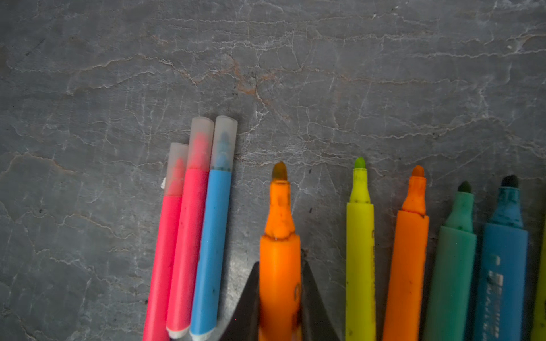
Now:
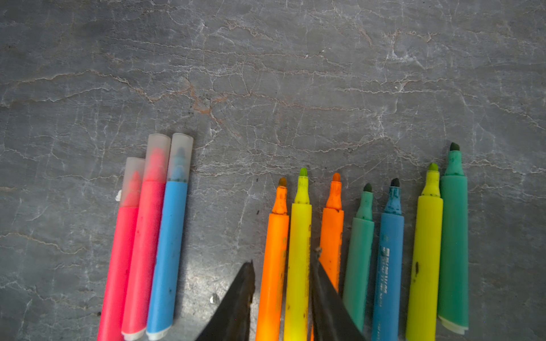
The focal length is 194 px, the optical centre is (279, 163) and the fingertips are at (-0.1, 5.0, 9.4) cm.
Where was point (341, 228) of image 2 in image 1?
[426, 240]
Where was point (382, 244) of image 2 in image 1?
[488, 266]
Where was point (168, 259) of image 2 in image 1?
[211, 256]
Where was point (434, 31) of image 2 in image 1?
out of view
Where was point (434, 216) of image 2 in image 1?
out of view
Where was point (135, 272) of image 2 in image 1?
[179, 267]
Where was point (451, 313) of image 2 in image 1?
out of view
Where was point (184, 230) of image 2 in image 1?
[228, 224]
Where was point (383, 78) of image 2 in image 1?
[488, 35]
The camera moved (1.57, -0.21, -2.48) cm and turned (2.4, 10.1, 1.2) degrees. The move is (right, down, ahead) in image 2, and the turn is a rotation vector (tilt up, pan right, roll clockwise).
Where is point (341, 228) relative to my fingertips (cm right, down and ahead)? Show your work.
Same point in image 1: (426, 240)
Lens distortion: small
Without the rotation = (426, 240) rotated by (-2.4, -10.1, -1.2) degrees = (381, 238)
Parallax in x = 381 - 341 = 40 px
Pixels from centre = 381 - 279 = 102 px
Depth = (focal length * move right - pixels from centre * move ahead) / parallax = (194 * 1.57 - 102 * (-2.48)) / 40 = (304.58 - (-252.96)) / 40 = 557.54 / 40 = 13.9 cm
Right of the camera ≈ 4.5 cm
Down from the camera ≈ 4.4 cm
Offset = (right, down, depth) - fingertips = (4.5, 4.4, 13.9) - (-0.1, 5.0, 9.4) = (4.6, -0.6, 4.5) cm
Between the fingers? no
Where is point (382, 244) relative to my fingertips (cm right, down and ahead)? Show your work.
Same point in image 1: (488, 266)
Lens distortion: small
Without the rotation = (488, 266) rotated by (-2.4, -10.1, -1.2) degrees = (430, 257)
Parallax in x = 430 - 382 = 48 px
Pixels from centre = 430 - 279 = 151 px
Depth = (focal length * move right - pixels from centre * move ahead) / parallax = (194 * 1.57 - 151 * (-2.48)) / 48 = (304.58 - (-374.48)) / 48 = 679.06 / 48 = 14.1 cm
Right of the camera ≈ 7.5 cm
Down from the camera ≈ 5.5 cm
Offset = (right, down, depth) - fingertips = (7.5, 5.5, 14.1) - (-0.1, 5.0, 9.4) = (7.6, 0.5, 4.7) cm
Between the fingers? no
